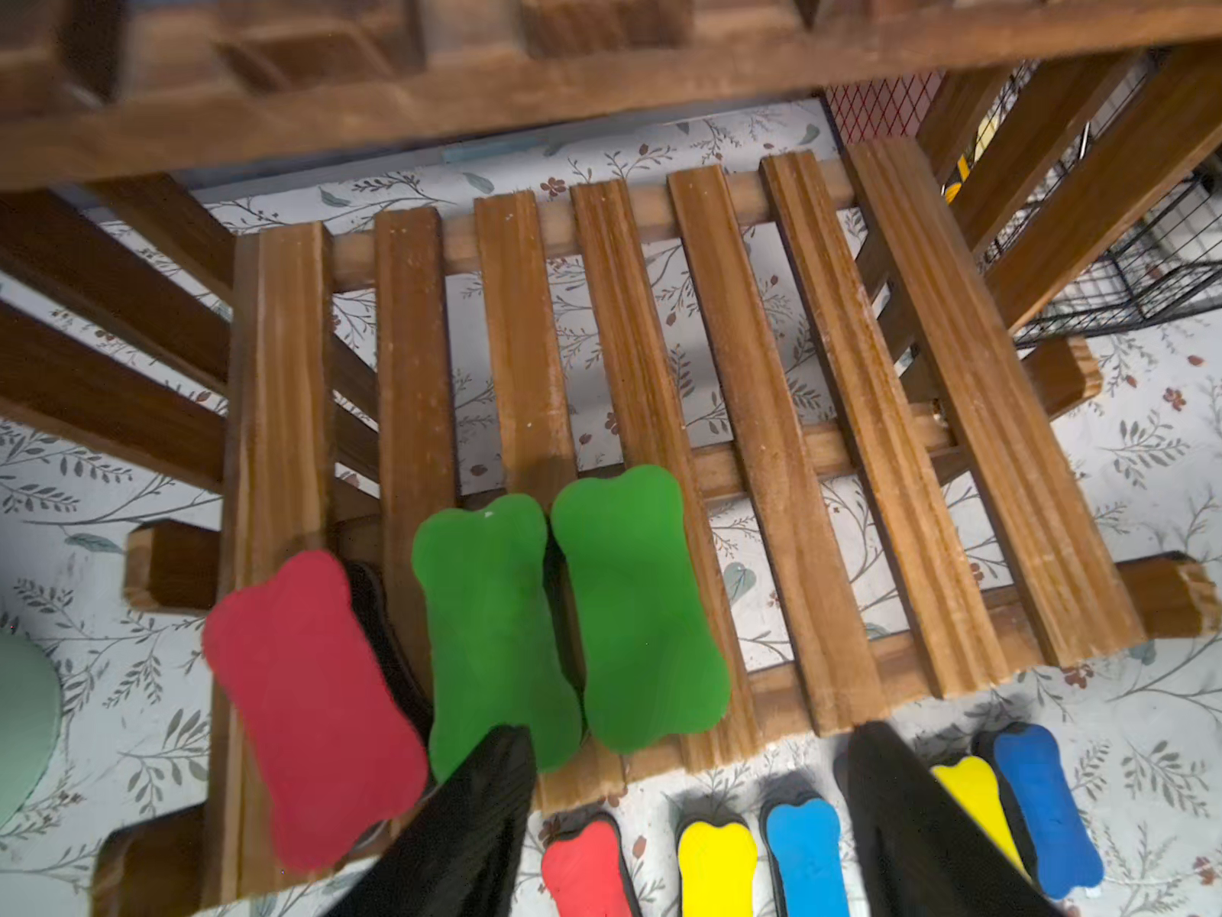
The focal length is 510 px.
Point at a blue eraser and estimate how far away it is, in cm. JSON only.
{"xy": [802, 829], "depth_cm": 25.6}
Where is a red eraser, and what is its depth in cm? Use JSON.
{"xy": [293, 660], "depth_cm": 13.4}
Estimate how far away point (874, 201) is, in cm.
21.5
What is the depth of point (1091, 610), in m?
0.168
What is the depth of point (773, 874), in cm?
26.2
